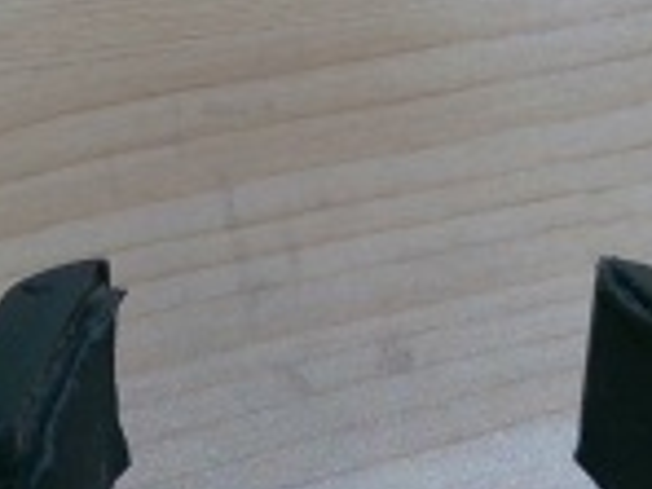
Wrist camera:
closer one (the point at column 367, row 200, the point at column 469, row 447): the point at column 469, row 447
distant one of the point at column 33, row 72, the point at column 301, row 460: the point at column 33, row 72
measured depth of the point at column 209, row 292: 15.5 cm
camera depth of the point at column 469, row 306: 15.7 cm
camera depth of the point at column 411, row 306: 15.7 cm
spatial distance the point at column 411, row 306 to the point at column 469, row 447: 2.5 cm
